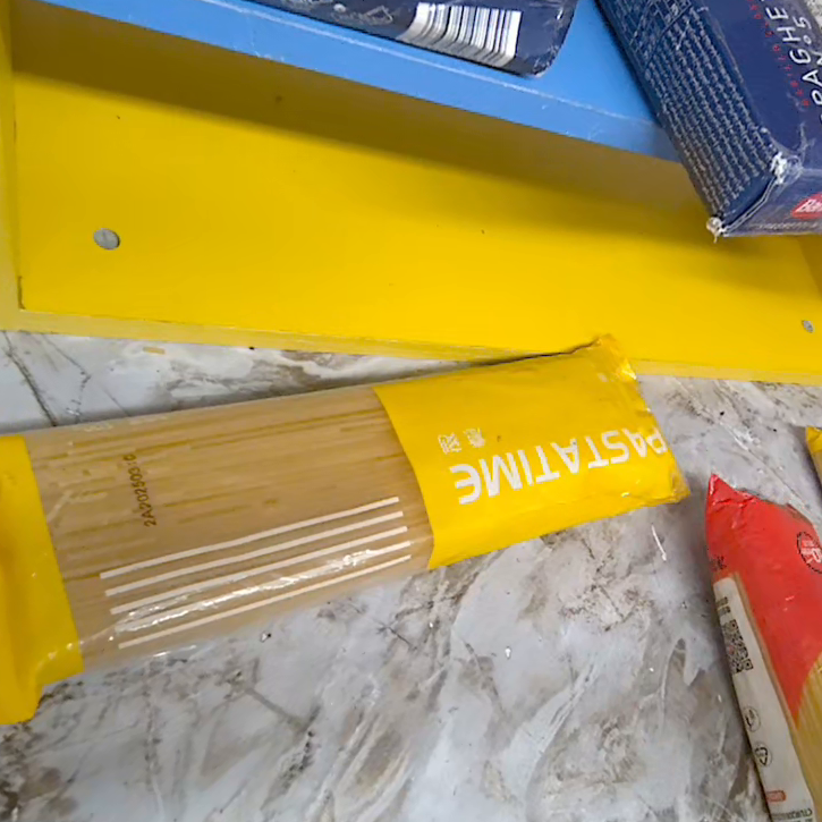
> If the robot picked up the yellow PASTATIME bag at 534,446, which horizontal direction would it need to carry it to reach the lengthwise yellow bag at 157,531?
[1] left
[2] right
1
> Does the width of the yellow PASTATIME bag at 534,446 exceed 0.04 m?
[1] Yes
[2] No
1
